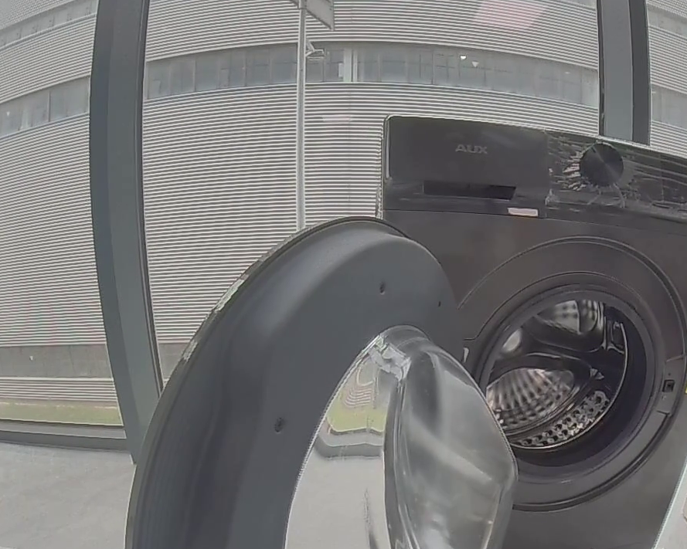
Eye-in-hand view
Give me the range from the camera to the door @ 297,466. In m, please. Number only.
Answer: 0.205
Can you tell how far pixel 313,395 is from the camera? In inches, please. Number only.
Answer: 8.6
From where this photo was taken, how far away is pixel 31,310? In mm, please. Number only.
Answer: 1257
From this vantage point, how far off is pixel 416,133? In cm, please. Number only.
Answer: 49.8
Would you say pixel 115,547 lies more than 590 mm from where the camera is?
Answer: Yes.
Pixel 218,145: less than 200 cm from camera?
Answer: Yes.
